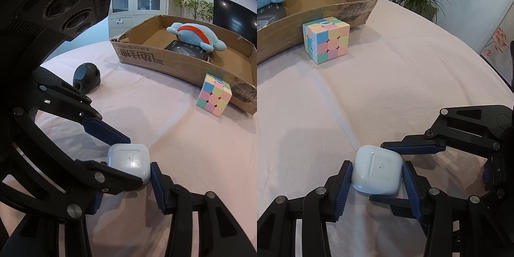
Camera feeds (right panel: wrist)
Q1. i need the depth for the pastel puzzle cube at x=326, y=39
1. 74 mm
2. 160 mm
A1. 2. 160 mm

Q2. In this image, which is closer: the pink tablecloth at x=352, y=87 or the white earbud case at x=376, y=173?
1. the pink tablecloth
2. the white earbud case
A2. 2. the white earbud case

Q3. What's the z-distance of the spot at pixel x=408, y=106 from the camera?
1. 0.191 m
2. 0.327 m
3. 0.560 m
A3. 1. 0.191 m

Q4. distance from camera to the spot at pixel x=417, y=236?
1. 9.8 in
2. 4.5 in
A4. 2. 4.5 in

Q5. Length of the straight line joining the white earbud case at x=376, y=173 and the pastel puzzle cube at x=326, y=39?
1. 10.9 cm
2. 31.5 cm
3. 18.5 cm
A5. 3. 18.5 cm

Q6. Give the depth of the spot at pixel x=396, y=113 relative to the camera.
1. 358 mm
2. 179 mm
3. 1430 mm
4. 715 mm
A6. 2. 179 mm

